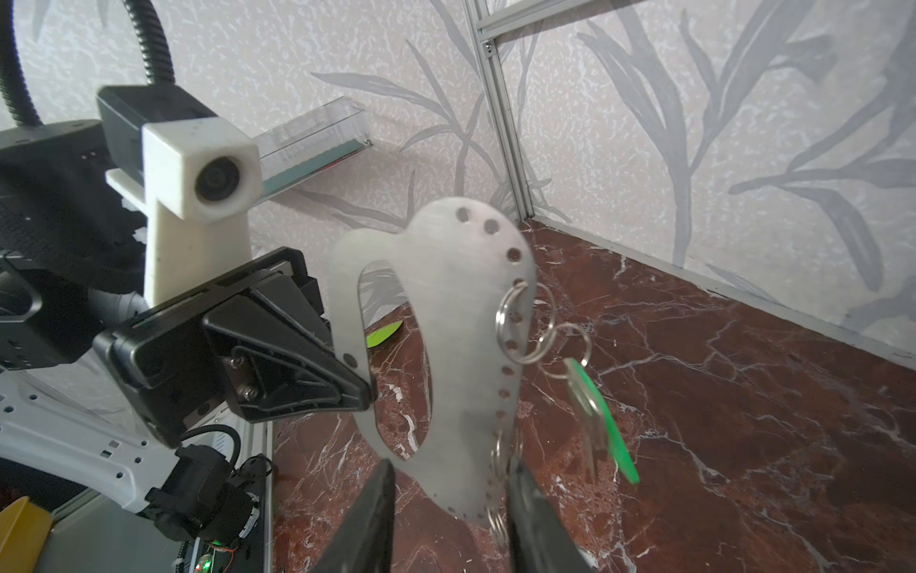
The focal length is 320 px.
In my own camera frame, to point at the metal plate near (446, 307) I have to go up.
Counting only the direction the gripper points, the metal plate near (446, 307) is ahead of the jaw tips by 3.1 centimetres.
